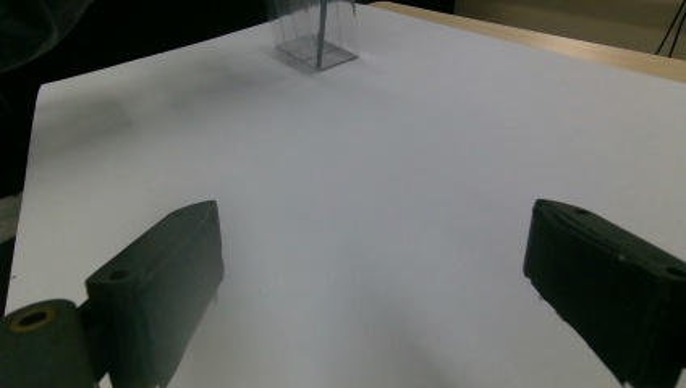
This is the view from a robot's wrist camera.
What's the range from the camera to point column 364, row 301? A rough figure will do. It's about 18cm away.
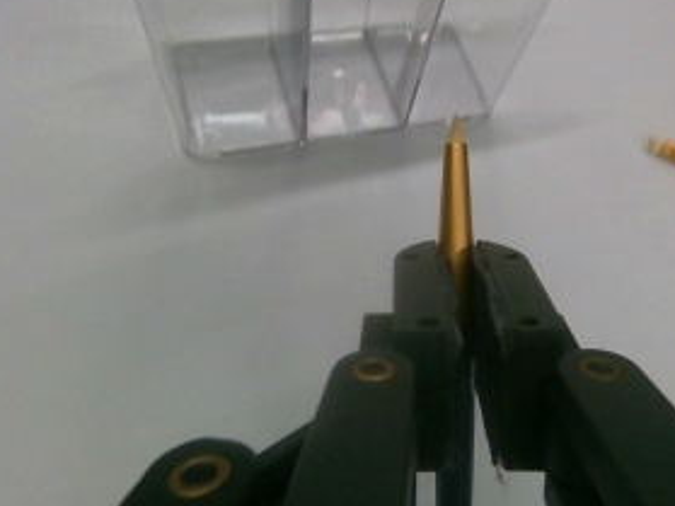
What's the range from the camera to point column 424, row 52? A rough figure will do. It's about 17cm away.
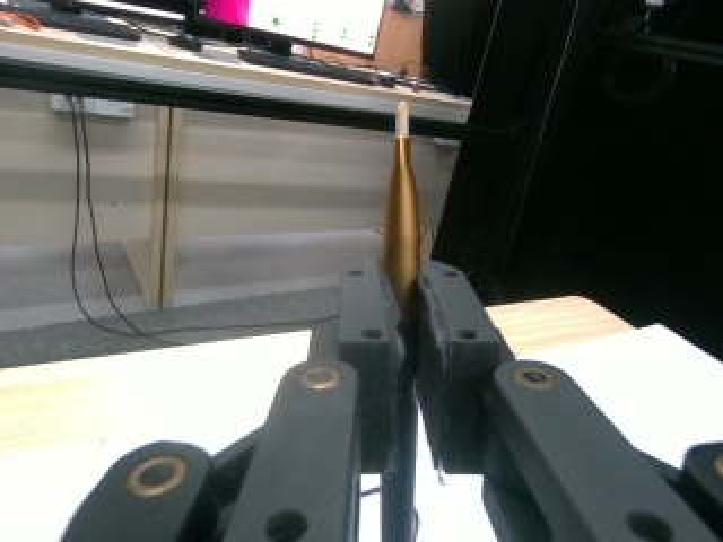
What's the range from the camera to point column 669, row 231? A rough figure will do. It's about 124cm away.
